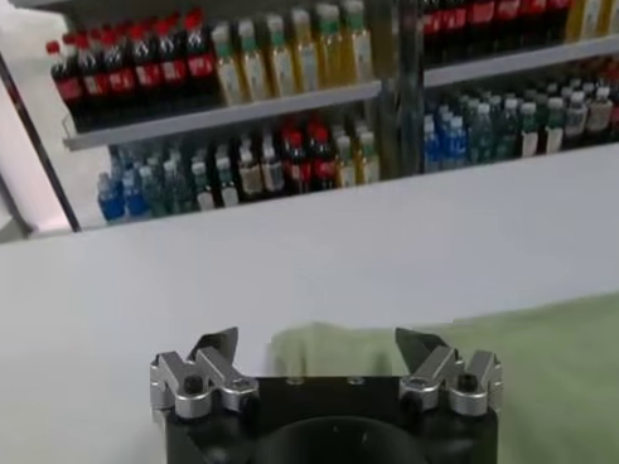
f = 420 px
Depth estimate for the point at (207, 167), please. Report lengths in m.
1.239 metres
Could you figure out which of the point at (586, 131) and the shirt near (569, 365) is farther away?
the point at (586, 131)
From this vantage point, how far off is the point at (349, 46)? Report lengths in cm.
111.4 centimetres
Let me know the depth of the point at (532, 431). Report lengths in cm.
18.7 centimetres
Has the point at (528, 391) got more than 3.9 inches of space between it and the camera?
yes
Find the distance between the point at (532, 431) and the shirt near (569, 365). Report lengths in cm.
4.7 centimetres
